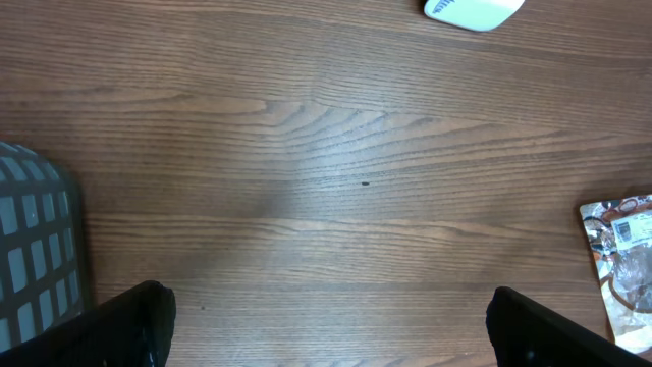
From the fingertips, how far forward (along the gripper axis) is the grey gridded bin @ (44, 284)? [centimetres]
=> 10.5
Identify whether the grey gridded bin is left or right of the gripper in the image.
=> left
